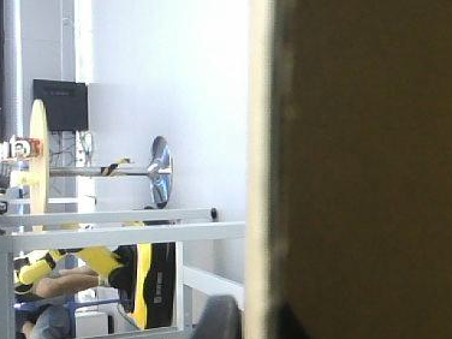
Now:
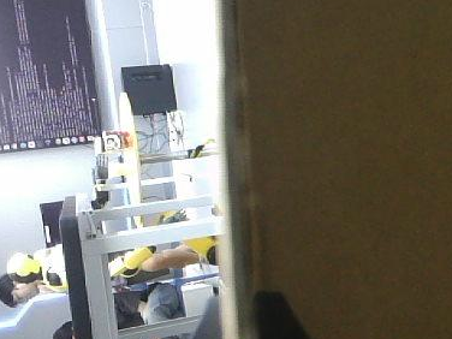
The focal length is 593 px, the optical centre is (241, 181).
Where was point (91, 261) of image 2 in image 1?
out of view
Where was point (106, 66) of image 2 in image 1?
[16, 76]
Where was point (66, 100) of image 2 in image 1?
out of view
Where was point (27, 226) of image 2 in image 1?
out of view
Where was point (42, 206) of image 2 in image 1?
out of view
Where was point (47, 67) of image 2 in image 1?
out of view
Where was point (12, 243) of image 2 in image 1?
out of view
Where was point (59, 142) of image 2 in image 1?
out of view
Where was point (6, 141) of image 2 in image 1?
out of view
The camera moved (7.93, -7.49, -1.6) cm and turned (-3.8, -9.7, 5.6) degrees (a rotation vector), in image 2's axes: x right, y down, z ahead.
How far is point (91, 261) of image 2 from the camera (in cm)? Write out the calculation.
Same point in image 1: out of view, so can't triangulate
Depth ≈ 176.6 cm
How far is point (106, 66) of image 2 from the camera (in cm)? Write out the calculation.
Same point in image 1: (16, 76)
Lens distortion: small
Corrected for the turn = (16, 76) rotated by (3.8, 9.7, -5.6) degrees = (112, 58)
Shift in y = 58 - 66 = -8 px, too small to triangulate
Depth ≈ 584.8 cm
